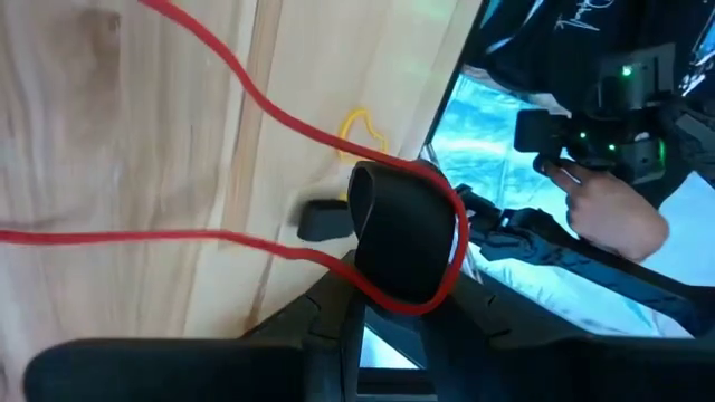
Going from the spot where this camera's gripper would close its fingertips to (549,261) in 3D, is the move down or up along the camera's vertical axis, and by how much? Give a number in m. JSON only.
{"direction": "down", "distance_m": 0.069}

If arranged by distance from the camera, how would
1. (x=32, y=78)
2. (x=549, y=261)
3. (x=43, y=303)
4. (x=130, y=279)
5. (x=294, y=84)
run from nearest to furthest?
(x=32, y=78), (x=43, y=303), (x=130, y=279), (x=294, y=84), (x=549, y=261)

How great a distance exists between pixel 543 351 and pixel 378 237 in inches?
1.67

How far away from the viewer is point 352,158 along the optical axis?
24.0cm

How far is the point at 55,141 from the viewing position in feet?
0.311

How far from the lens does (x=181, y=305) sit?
0.171m

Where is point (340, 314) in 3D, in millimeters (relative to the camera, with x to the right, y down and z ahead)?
(-4, 20, 65)

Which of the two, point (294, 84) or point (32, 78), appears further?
point (294, 84)

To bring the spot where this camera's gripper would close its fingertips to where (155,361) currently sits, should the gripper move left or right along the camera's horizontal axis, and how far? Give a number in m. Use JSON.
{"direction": "left", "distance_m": 0.030}

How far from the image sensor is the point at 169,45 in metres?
0.107

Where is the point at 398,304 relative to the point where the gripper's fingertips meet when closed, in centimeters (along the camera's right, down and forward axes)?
(-0.1, 0.4, -2.7)

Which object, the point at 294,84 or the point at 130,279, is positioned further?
the point at 294,84

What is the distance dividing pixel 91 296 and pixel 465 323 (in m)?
0.130

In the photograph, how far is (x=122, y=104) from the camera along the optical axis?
0.341 ft

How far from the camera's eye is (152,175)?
12.4 cm

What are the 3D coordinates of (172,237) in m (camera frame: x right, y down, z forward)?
(-0.075, 0.013, 0.145)

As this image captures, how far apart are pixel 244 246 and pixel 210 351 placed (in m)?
0.161

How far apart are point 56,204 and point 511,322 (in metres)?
0.122

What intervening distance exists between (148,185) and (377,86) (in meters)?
0.144

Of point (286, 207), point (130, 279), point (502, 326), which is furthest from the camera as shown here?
point (286, 207)

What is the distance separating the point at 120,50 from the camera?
97 millimetres

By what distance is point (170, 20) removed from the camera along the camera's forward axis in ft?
0.339

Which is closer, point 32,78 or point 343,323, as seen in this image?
point 343,323

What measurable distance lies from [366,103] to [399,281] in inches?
6.27

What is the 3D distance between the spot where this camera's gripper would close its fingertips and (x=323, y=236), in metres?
0.122

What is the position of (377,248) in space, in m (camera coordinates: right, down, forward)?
(0.004, 0.010, 0.081)

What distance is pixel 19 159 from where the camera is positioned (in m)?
0.090
